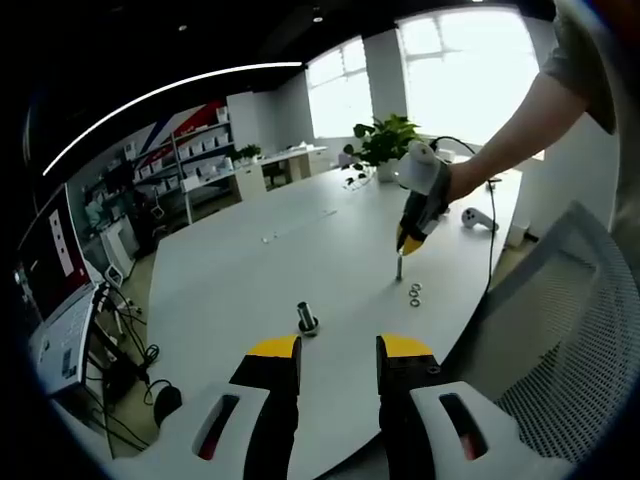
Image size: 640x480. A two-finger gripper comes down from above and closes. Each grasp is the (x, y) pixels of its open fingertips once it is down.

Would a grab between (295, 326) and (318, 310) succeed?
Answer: Yes

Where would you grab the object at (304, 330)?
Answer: [[291, 322], [321, 311]]

